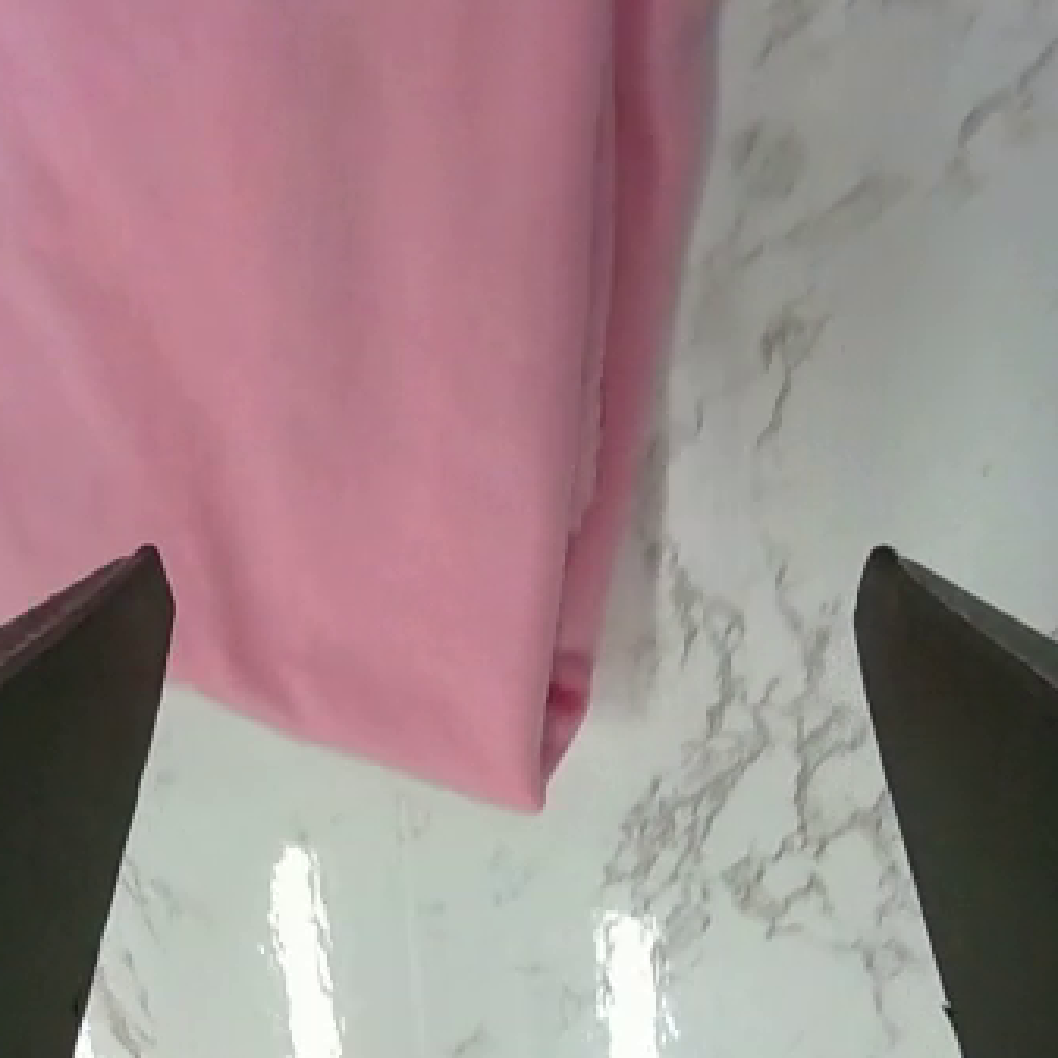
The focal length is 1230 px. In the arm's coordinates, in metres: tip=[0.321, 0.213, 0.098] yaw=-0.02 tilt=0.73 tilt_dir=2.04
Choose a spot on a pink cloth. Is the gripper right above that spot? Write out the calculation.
Pink cloth: at (149, 76)
Where the gripper would land: (691, 430)
Error right in the picture ≈ -0.097 m
Error up in the picture ≈ 0.064 m
Picture right, in the arm's axes = (cos(yaw), sin(yaw)) = (cos(-0.02), sin(-0.02)) = (1.000, -0.020)
Picture up, in the arm's axes = (-sin(yaw), cos(yaw)) = (0.020, 1.000)
Move = error right * picture right + error up * picture up = -0.097 * (1.000, -0.020) + 0.064 * (0.020, 1.000) = (-0.096, 0.066) m
Target = tip + move = (0.321, 0.213) + (-0.096, 0.066) = (0.225, 0.279) m
Length of the move = sqrt((-0.096)^2 + 0.066^2) = 0.116 m
Lined up (within 0.02 m)? 0.116 >= 0.02, so no
